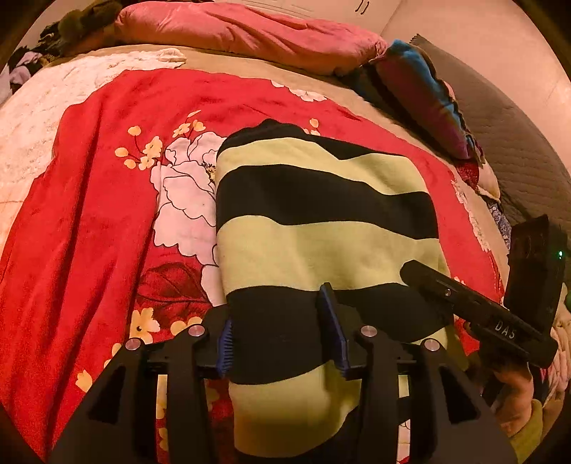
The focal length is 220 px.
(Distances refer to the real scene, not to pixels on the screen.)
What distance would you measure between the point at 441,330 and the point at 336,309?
0.084 metres

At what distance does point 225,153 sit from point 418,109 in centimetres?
67.9

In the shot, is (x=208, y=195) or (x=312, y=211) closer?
(x=312, y=211)

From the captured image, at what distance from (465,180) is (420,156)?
407 millimetres

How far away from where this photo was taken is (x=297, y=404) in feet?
0.270

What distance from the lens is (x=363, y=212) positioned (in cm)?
13.5

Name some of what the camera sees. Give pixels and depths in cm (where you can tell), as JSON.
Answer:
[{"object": "purple-and-blue pillow", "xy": [424, 96], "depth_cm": 46.0}, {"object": "red floral blanket", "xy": [89, 213]}]

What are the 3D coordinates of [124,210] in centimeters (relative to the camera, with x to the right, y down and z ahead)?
(-13.1, -2.1, 14.4)

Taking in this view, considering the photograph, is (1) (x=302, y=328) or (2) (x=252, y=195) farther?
(2) (x=252, y=195)

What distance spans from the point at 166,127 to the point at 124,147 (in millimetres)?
57

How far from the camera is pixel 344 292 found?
0.381ft

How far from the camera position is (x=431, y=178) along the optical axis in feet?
1.304

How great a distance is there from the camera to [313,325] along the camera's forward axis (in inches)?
4.12

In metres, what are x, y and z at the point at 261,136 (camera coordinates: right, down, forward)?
(-0.017, -0.078, 0.162)

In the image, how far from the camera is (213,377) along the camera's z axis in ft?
0.201

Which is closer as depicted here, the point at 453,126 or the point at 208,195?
the point at 208,195

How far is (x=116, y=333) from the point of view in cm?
10.0

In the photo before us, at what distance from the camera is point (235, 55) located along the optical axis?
448mm
